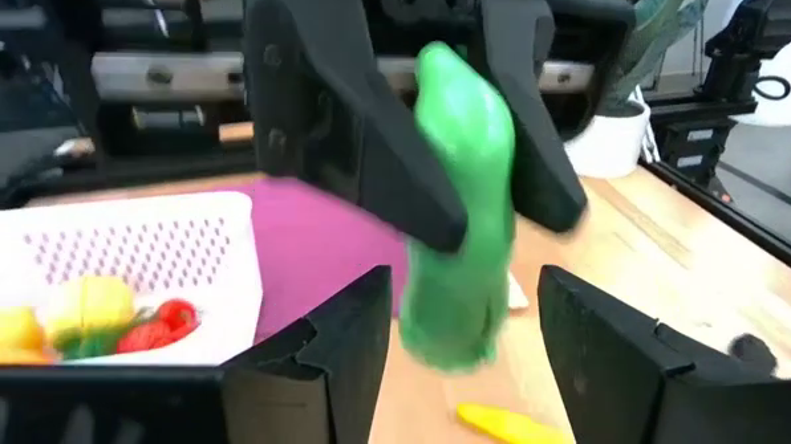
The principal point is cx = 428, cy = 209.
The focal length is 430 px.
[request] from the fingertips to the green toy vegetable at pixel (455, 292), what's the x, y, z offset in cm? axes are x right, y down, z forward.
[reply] (-0.4, 0.0, -0.8)
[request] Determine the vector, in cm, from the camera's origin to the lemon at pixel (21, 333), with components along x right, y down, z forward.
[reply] (-24.8, 7.5, 25.9)
